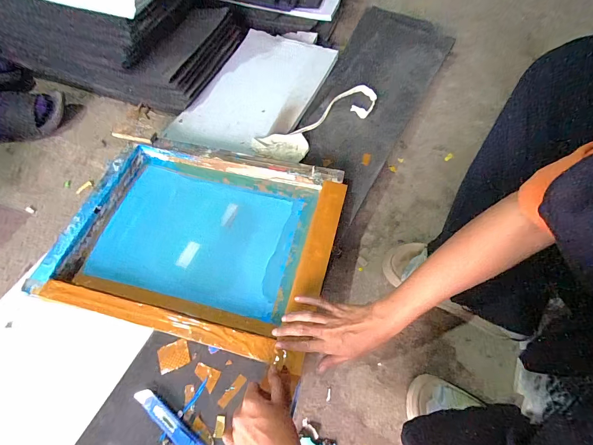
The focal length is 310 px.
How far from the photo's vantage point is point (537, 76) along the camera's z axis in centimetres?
38.7

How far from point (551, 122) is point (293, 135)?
1.445 feet

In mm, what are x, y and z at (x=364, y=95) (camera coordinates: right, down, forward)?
(168, -311, 757)

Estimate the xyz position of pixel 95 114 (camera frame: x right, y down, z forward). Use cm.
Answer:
(-51.0, -27.5, 78.6)

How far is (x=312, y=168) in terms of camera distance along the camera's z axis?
599 mm

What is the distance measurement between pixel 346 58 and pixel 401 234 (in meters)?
0.488

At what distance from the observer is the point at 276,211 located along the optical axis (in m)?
0.606

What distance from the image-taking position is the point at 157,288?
21.06 inches

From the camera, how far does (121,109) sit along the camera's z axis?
0.799 meters

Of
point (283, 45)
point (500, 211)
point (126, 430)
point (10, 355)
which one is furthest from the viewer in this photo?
point (283, 45)

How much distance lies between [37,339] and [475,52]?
1.333 m

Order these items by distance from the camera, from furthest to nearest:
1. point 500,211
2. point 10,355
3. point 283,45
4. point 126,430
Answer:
point 283,45 > point 10,355 > point 126,430 > point 500,211

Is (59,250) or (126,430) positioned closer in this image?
(126,430)

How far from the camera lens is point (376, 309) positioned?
1.371ft

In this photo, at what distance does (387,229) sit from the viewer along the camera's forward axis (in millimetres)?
649

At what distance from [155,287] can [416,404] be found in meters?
0.463

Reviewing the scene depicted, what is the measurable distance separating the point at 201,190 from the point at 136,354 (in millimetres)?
314

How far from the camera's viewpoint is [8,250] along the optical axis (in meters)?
0.637

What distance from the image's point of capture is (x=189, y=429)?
431mm

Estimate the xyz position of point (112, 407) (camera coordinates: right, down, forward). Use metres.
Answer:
(-0.269, 0.269, 0.451)

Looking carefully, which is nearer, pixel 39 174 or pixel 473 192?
pixel 473 192

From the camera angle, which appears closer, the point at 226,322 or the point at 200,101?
the point at 226,322

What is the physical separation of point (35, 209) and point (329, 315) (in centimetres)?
68.3
